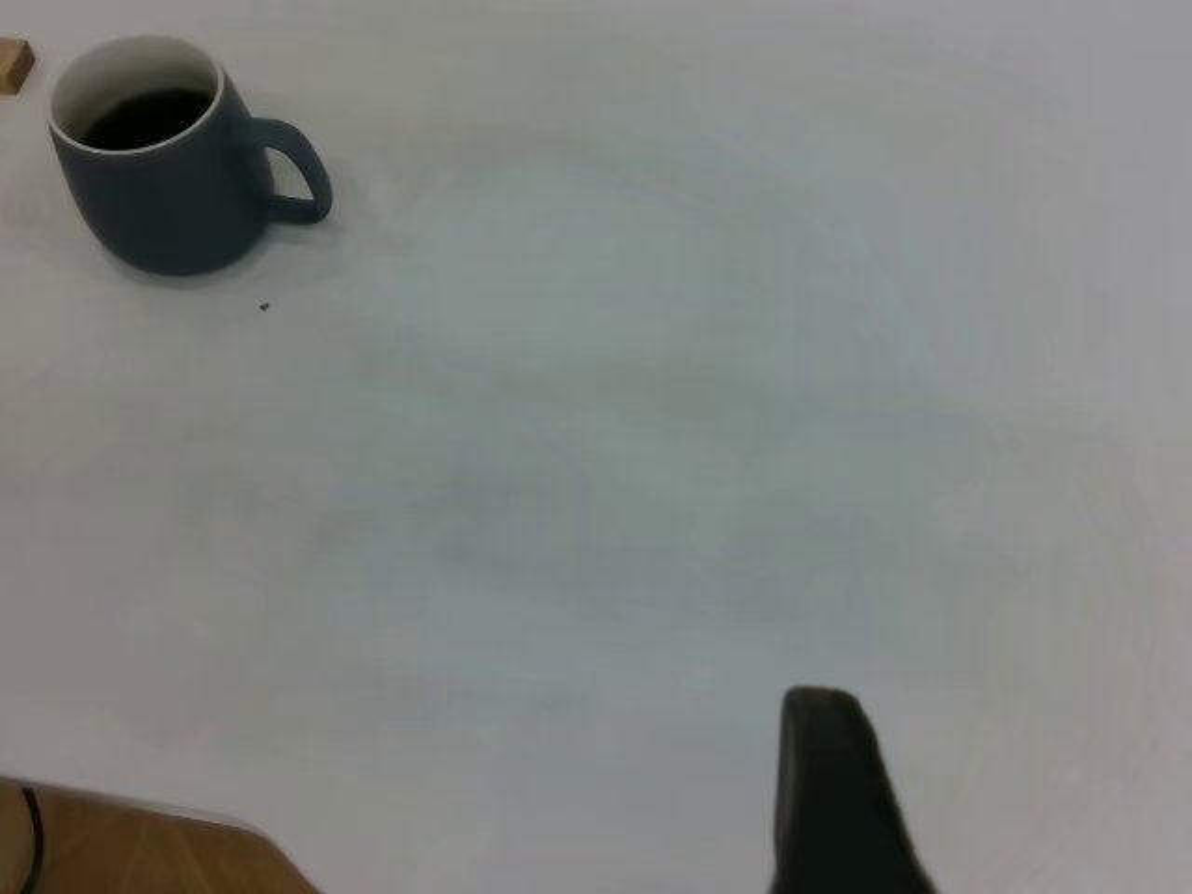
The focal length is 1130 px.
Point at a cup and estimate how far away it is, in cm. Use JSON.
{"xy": [179, 203], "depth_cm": 54.9}
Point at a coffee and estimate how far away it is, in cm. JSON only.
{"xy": [146, 120], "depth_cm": 59.0}
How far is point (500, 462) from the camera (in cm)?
54.0
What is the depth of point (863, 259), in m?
0.607
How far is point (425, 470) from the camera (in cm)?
53.6
